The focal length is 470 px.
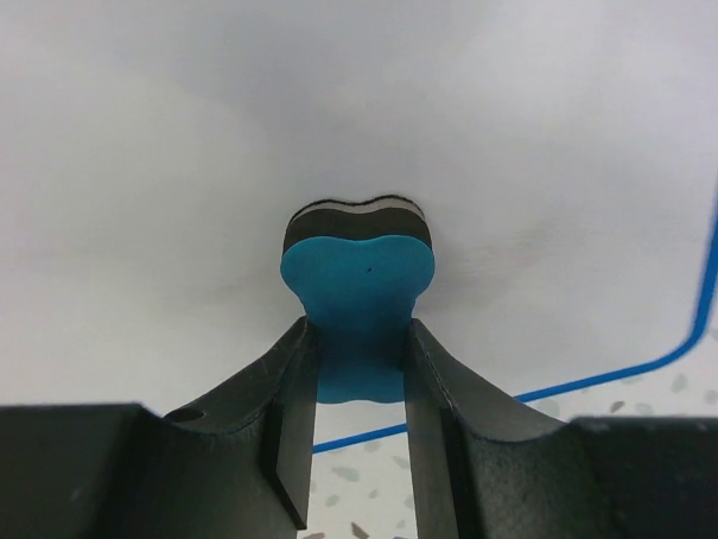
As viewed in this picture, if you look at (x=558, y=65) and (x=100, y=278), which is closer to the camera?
(x=558, y=65)

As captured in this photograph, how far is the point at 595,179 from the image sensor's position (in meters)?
0.131

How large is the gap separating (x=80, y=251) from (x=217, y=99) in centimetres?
6.3

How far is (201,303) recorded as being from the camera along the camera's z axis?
0.488 ft

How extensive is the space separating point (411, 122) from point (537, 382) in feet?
0.411

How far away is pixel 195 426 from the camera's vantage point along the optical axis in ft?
0.222

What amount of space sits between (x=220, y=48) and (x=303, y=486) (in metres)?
0.101

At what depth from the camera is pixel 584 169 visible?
5.05 inches

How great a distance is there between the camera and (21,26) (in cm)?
9.9

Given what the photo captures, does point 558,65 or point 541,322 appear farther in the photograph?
point 541,322

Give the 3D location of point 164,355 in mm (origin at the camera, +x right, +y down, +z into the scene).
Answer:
(-68, 30, 163)

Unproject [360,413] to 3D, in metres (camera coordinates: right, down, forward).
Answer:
(0.000, 0.060, 0.195)

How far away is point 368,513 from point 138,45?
27.8 cm

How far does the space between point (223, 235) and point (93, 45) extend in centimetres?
5.4

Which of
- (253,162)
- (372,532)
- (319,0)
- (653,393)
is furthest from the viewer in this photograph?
(372,532)

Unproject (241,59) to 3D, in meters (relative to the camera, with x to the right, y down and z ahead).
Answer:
(-0.027, -0.047, 0.105)

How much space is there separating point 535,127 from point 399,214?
0.042 metres

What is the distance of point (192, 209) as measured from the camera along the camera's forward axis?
128mm

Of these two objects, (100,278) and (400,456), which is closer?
(100,278)

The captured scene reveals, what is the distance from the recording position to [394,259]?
0.117 meters

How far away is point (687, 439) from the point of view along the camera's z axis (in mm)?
33

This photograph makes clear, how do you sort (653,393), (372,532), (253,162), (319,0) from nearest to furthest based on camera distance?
(319,0), (253,162), (653,393), (372,532)

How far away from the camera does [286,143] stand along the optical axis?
0.387ft
